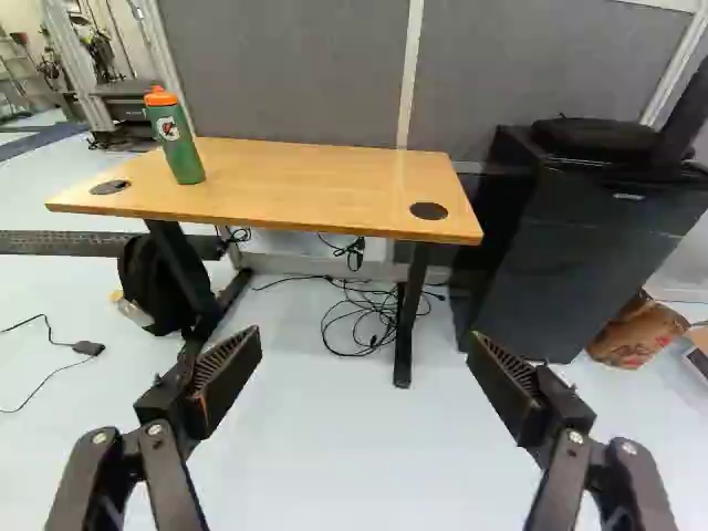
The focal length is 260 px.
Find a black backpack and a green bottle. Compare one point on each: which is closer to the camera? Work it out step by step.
Black backpack: pixel (158, 282), depth ≈ 103.9 cm
Green bottle: pixel (178, 145), depth ≈ 65.8 cm
Depths: 65.8 < 103.9
Closer: green bottle
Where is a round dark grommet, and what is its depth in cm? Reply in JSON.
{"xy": [108, 186], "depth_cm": 69.2}
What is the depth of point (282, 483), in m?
0.777
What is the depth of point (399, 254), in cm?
134.9
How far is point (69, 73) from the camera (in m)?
2.492
